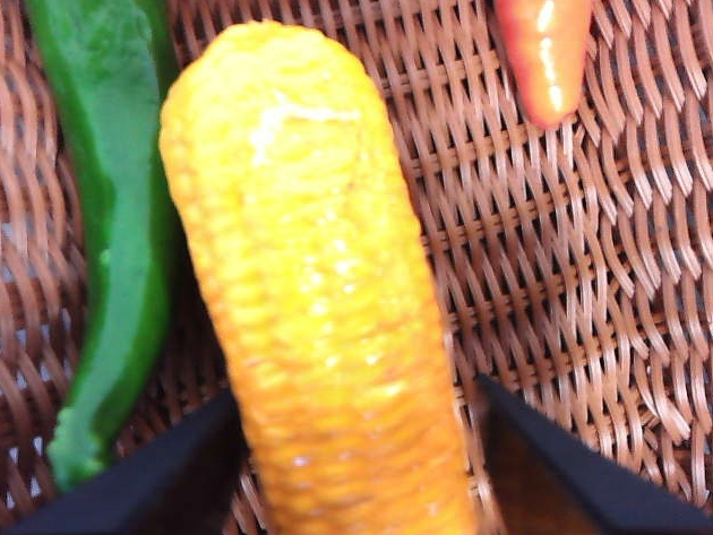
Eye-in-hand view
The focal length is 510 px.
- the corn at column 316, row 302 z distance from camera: 9 cm
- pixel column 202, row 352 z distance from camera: 14 cm
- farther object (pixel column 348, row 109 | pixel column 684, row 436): pixel column 684, row 436
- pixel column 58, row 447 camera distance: 11 cm
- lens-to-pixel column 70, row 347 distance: 13 cm
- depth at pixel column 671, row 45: 14 cm
